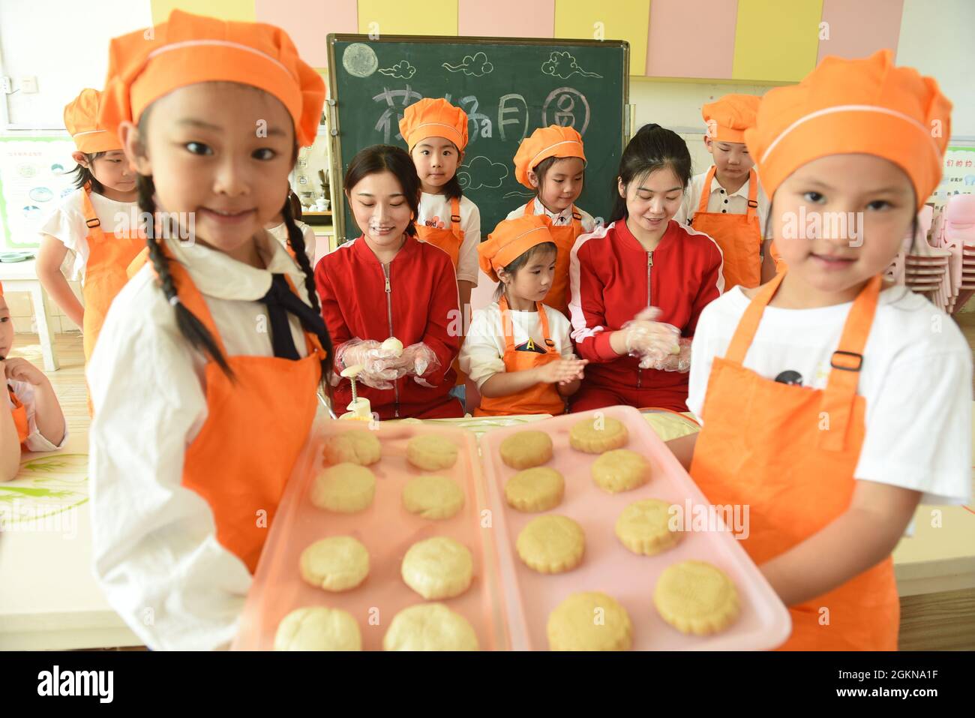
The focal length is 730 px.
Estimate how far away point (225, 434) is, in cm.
70.7
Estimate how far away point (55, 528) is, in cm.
100.4
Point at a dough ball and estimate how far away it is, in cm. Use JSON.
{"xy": [334, 563], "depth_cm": 68.4}
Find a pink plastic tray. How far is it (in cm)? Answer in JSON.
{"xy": [615, 556], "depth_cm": 74.4}
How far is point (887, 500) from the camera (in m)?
0.680
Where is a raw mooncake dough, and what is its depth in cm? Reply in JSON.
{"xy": [429, 630], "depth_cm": 62.7}
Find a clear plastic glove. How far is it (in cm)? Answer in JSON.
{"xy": [370, 363], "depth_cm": 144.1}
